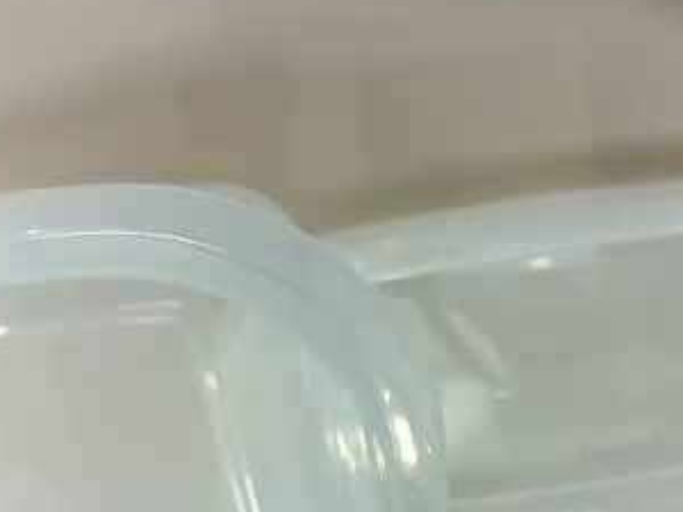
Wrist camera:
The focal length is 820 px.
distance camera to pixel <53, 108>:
30.7 centimeters
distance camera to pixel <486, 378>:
35.0 centimeters
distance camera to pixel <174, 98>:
30.8 centimeters
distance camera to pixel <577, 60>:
30.8 centimeters
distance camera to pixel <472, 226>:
32.7 centimeters
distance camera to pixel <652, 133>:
31.8 centimeters
